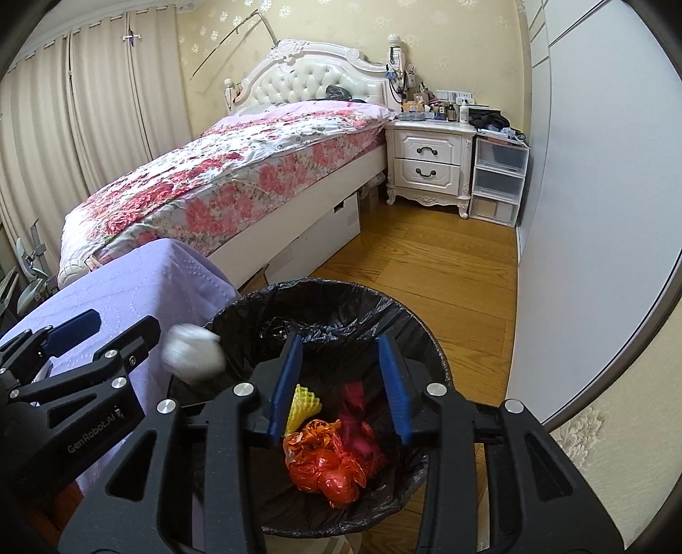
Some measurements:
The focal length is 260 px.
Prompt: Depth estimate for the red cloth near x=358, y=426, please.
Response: Roughly 0.238 m.

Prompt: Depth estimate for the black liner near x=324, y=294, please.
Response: Roughly 0.309 m.

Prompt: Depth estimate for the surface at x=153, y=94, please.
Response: Roughly 1.758 m.

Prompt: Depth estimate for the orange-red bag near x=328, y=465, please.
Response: Roughly 0.202 m.

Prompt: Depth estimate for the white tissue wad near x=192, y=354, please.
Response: Roughly 0.164 m.

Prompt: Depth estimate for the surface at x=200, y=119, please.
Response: Roughly 2.457 m.

